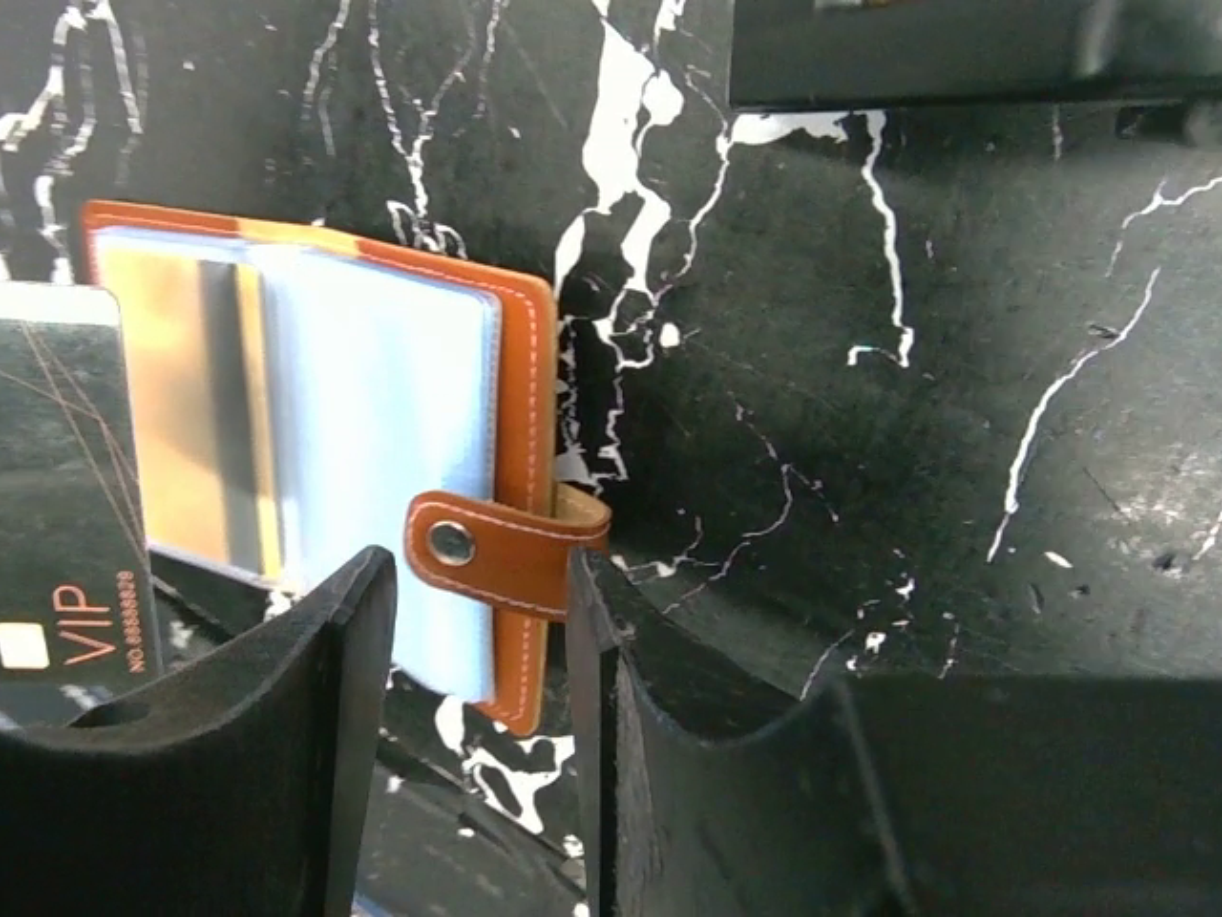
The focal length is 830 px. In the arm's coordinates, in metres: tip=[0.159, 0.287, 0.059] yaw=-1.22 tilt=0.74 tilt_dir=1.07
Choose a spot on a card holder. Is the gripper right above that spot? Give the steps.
Card holder: pixel (485, 545)
Going straight down, the gripper lands at: (500, 547)
Offset right in the image ≈ -0.002 m
Offset up in the image ≈ 0.001 m
Image right, in the arm's axes = (cos(yaw), sin(yaw)) = (cos(-1.22), sin(-1.22)) = (0.344, -0.939)
Image up, in the arm's axes = (-sin(yaw), cos(yaw)) = (0.939, 0.344)
Move = offset right × image right + offset up × image up = -0.002 × (0.344, -0.939) + 0.001 × (0.939, 0.344) = (0.000, 0.002) m
New position = tip + move = (0.159, 0.287) + (0.000, 0.002) = (0.159, 0.289) m
Distance to move = √(0.000² + 0.002²) = 0.002 m
Lined up (within 0.02 m)? 0.002 < 0.02, so yes
